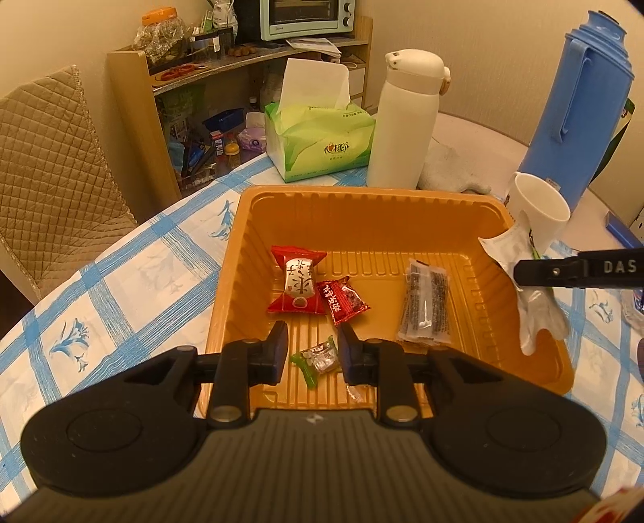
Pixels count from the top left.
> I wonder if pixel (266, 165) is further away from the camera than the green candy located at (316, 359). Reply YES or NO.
YES
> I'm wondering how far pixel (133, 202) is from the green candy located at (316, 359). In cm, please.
That's roughly 114.3cm.
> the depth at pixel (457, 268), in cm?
Pixel (457, 268) sits about 29.9cm away.
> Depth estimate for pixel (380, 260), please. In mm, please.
I'd say 304mm.
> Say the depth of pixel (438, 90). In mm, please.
That's 263mm.
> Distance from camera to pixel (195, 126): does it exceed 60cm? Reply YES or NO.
YES
